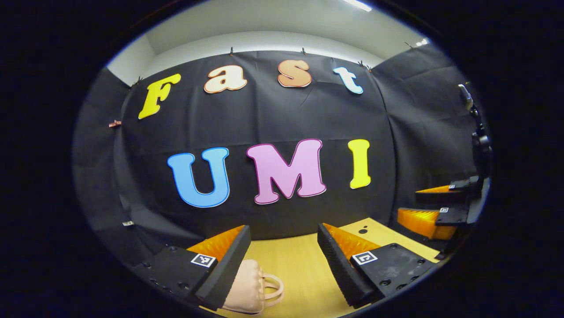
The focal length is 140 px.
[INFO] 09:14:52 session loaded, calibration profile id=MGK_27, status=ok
<question>Tell me the distance from the viewpoint to the point at (207, 97). [cm] Return JSON.</question>
<answer>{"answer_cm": 59.7}</answer>
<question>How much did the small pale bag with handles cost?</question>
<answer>The photo doesn't show what the bag cost, so I can't tell.</answer>
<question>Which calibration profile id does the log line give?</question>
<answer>MGK_27</answer>
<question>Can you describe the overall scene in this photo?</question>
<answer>A fisheye view shows a black fabric backdrop with large colourful letters attached to it. Below is a light wooden surface with a small pale bag on it, and black and orange gripper fingers reach in from the bottom. A mirror-like view of part of the gripper also appears at the right side.</answer>
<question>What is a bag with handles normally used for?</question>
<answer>It is normally used for carrying personal belongings.</answer>
<question>From where this photo was taken, how far away is the point at (342, 256) in cm? Return JSON.</question>
<answer>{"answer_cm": 7.1}</answer>
<question>What distance is the point at (233, 99) from the camera at in cm? Return JSON.</question>
<answer>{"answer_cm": 62.3}</answer>
<question>What's the depth of the wooden table located at (299, 265) in this frame in cm? Return JSON.</question>
<answer>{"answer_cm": 49.4}</answer>
